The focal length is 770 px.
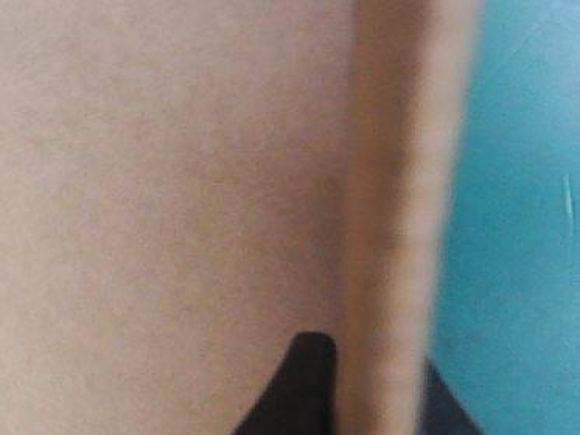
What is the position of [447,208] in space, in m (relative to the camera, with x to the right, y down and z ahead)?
(0.031, -0.002, 0.151)

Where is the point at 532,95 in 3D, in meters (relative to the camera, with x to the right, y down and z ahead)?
(0.046, -0.023, 0.141)

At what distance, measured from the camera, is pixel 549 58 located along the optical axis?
0.453 feet

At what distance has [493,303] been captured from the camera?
155mm

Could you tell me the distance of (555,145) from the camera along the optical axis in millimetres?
143

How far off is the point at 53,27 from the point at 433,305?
0.303 feet

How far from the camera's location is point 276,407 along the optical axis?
9.5 cm

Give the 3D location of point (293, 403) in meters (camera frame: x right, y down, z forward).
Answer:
(0.000, 0.023, 0.096)

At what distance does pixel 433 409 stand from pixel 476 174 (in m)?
0.065

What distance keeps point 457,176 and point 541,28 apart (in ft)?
0.104

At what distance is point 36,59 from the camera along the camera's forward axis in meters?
0.152

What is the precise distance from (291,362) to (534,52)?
75 mm

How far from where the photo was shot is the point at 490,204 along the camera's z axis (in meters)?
0.149

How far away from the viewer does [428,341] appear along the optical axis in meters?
0.157

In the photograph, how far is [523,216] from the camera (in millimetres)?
148

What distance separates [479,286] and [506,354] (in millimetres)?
16

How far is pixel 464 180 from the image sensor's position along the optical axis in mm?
148
